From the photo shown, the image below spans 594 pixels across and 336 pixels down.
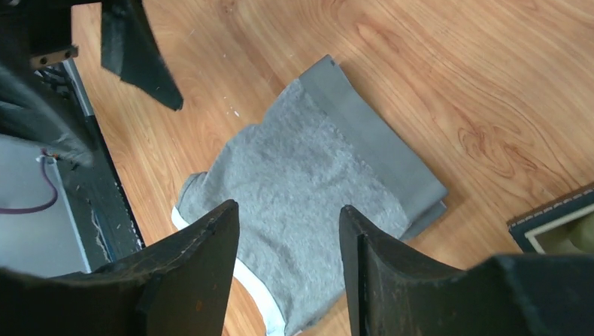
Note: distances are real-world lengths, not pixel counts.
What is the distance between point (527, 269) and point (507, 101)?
0.22 meters

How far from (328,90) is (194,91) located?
0.19m

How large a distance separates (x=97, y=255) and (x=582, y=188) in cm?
54.2

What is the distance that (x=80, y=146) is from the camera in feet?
0.60

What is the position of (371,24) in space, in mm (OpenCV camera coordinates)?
(62, -121, 270)

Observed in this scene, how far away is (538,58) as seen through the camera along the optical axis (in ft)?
0.68

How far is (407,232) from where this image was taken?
23.6 cm

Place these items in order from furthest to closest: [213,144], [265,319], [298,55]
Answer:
1. [213,144]
2. [298,55]
3. [265,319]

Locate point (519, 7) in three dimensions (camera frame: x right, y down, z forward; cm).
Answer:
(15.1, -10.9, 21.4)

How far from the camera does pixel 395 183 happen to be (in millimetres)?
244

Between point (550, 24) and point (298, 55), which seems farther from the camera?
point (298, 55)

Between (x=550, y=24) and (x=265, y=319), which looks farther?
(x=265, y=319)

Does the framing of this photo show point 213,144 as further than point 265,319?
Yes

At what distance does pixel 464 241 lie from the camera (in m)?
0.22

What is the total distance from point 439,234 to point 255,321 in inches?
7.64

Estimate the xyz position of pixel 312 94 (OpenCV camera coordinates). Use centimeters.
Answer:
(1.3, -6.1, 26.7)

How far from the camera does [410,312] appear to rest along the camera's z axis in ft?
0.17

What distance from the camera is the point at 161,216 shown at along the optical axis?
39.8cm

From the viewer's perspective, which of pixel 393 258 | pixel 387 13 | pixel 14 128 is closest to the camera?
pixel 393 258

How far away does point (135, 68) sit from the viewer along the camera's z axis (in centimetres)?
25.5

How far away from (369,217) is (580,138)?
0.14 metres

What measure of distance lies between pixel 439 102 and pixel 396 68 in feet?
0.15

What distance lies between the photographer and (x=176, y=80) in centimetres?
40.0
